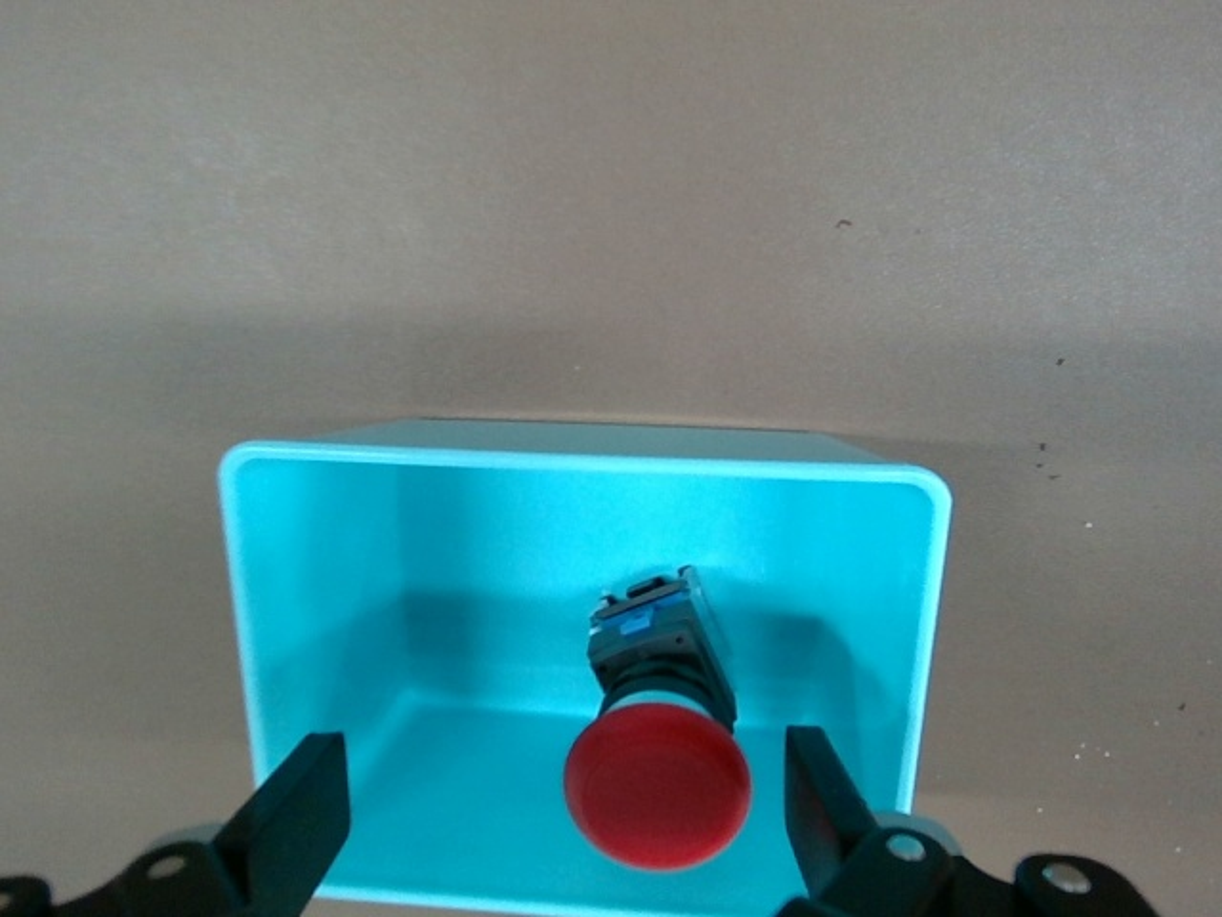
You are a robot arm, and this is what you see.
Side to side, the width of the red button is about 36 mm.
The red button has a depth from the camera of 144 mm.
